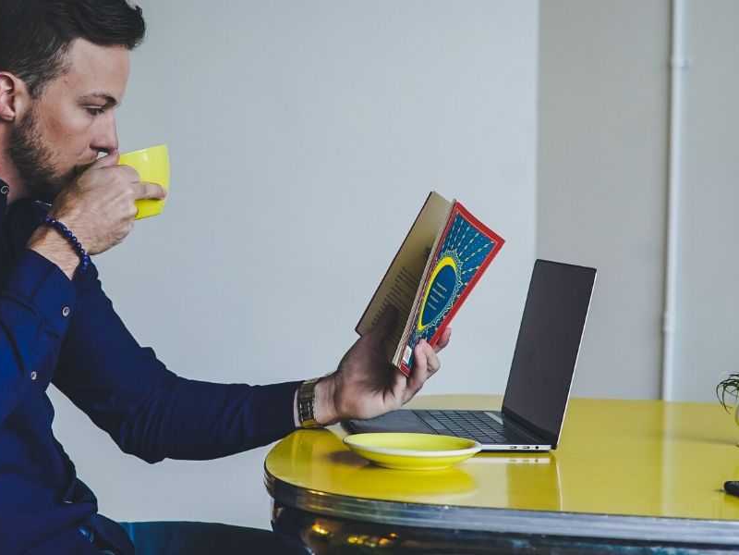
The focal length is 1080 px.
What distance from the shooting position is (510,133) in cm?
254

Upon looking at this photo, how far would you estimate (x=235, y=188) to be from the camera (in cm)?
251

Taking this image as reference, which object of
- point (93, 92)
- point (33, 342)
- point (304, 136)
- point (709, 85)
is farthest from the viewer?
point (709, 85)

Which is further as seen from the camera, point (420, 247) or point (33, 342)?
point (420, 247)

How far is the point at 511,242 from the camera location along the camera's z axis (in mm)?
2565

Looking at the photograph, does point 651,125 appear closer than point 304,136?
No

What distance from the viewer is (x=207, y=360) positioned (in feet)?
8.32

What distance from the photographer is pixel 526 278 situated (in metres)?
2.57

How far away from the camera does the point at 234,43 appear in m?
2.49

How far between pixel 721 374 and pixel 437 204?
2.22 metres

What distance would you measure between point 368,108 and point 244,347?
0.63 m

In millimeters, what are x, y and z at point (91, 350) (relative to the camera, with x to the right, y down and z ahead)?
(-411, 107, 1581)

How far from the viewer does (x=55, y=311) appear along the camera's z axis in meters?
1.20

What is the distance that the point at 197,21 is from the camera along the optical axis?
2490 mm

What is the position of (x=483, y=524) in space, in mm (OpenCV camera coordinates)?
(116, 251, 1109)

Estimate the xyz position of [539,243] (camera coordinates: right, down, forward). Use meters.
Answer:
(0.56, -0.11, 3.61)

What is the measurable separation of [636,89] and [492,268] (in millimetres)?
1186

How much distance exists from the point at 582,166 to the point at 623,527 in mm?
2543

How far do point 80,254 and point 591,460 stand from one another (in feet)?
2.21

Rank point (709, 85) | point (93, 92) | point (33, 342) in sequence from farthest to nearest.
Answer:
point (709, 85) > point (93, 92) > point (33, 342)

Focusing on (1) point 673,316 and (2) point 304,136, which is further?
(1) point 673,316

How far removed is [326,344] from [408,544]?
1.44m

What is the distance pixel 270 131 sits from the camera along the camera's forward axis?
2.51 metres
